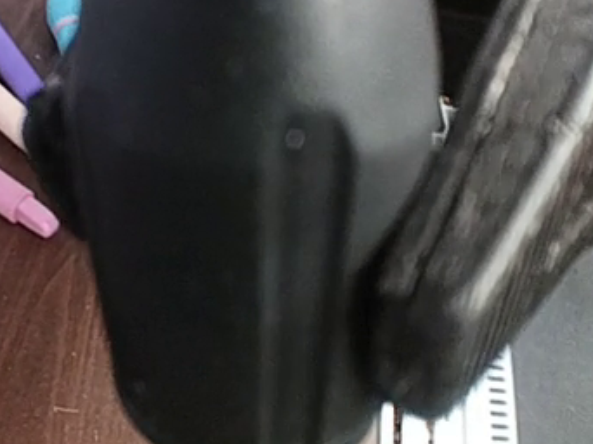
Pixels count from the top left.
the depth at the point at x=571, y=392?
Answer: approx. 50.3 centimetres
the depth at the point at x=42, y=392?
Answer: approx. 39.9 centimetres
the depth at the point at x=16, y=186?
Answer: approx. 45.9 centimetres
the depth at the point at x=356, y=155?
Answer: approx. 4.3 centimetres
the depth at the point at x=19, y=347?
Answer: approx. 41.3 centimetres
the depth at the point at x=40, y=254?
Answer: approx. 46.0 centimetres
